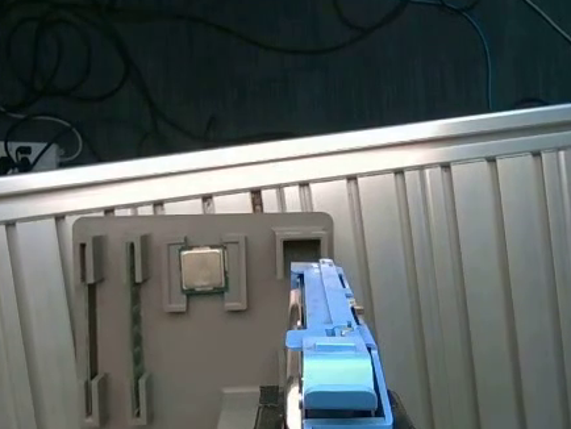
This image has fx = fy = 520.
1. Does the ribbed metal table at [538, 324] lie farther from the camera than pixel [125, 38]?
no
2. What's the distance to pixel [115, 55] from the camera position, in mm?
about 1256 mm
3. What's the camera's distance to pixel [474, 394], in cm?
about 43.7 cm
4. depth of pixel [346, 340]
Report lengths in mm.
about 139 mm
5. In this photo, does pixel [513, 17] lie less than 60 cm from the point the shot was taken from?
no
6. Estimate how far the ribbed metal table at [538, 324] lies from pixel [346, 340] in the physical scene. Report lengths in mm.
about 364 mm
